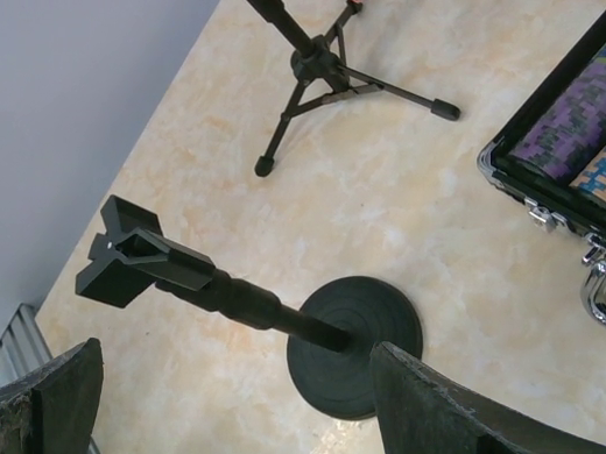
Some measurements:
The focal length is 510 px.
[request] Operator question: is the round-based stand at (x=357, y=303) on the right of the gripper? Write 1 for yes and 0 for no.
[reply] 1
